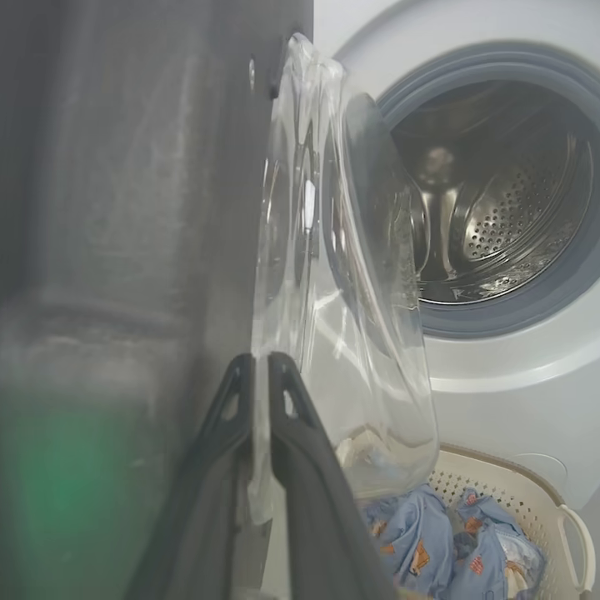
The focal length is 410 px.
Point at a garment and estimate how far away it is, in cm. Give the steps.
Pixel: (501, 563)
Edges: (454, 542), (538, 549)
Size in pixels = √((538 − 454)² + (549 − 542)²) = 84 px
Physical size ≈ 9.8 cm
Depth = focal length × physical size / size in pixels = 410 × 9.8 / 84 = 47.8 cm
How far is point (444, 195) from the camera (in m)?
0.484
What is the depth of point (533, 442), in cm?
57.2
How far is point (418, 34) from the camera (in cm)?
39.3
